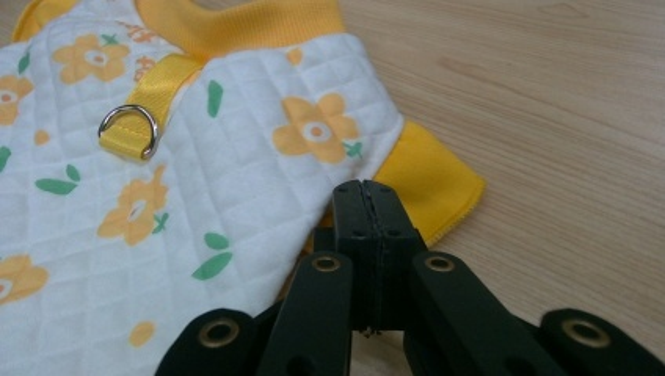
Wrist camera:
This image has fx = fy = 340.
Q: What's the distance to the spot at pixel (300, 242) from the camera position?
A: I'd say 0.10 meters.
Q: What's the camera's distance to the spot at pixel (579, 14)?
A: Estimated at 0.16 meters.
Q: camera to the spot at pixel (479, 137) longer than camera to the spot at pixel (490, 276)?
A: yes
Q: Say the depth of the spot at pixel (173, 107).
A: I'd estimate 0.13 meters.
